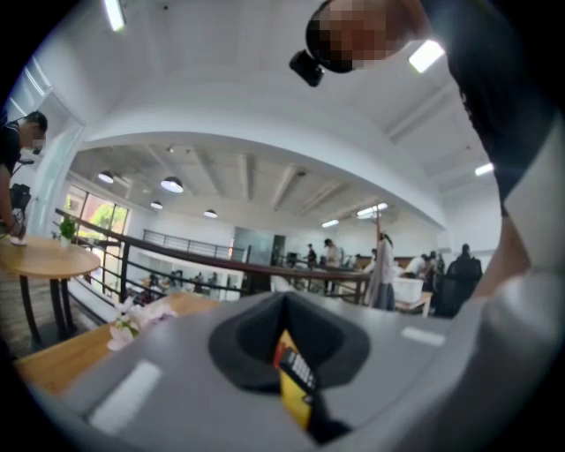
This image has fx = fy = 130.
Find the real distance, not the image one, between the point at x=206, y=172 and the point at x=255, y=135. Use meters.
It comes to 3.770 m.
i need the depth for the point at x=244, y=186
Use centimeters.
I'd say 505.2 cm.
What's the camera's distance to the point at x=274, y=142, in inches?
47.8 in from the camera.
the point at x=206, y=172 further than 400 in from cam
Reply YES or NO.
NO.
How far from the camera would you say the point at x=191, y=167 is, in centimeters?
Looks like 389.5 cm.
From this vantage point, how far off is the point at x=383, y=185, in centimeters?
Somewhere near 153.5 cm.
